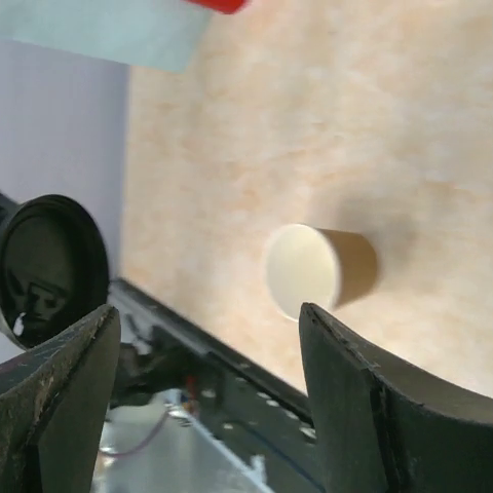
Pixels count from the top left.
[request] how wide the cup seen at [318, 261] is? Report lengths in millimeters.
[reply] 72mm
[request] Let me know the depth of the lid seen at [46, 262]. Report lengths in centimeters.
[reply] 25.1cm
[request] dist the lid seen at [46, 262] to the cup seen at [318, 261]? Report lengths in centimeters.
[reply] 22.0cm
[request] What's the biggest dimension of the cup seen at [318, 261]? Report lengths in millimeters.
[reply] 106mm
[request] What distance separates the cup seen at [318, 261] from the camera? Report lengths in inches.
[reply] 14.8in
